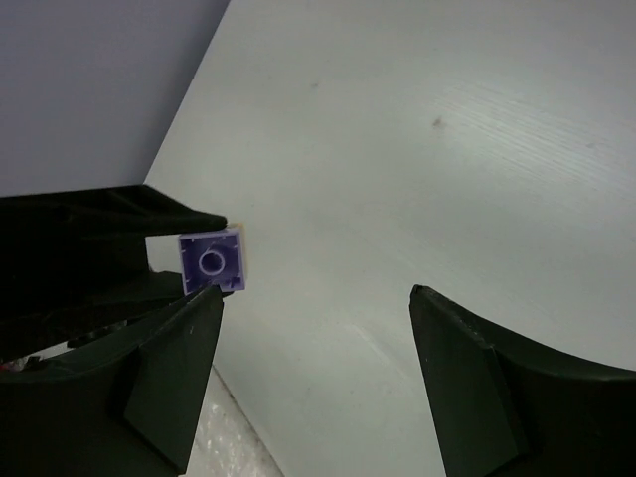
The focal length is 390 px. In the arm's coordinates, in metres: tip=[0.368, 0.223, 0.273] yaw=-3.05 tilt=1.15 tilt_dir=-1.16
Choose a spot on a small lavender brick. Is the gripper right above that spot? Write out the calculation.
Small lavender brick: pixel (211, 253)
Spot straight below the gripper: (484, 303)
Error right in the picture ~ -0.073 m
Error up in the picture ~ 0.022 m
Picture right, in the arm's axes = (cos(yaw), sin(yaw)) = (cos(-3.05), sin(-3.05)) = (-0.996, -0.091)
Picture up, in the arm's axes = (-sin(yaw), cos(yaw)) = (0.091, -0.996)
Move = error right * picture right + error up * picture up = -0.073 * (-0.996, -0.091) + 0.022 * (0.091, -0.996) = (0.075, -0.015) m
Target = tip + move = (0.368, 0.223) + (0.075, -0.015) = (0.443, 0.208) m
Distance to move = sqrt(0.075**2 + (-0.015)**2) = 0.076 m
Lined up (within 0.02 m)? 0.076 >= 0.02, so no
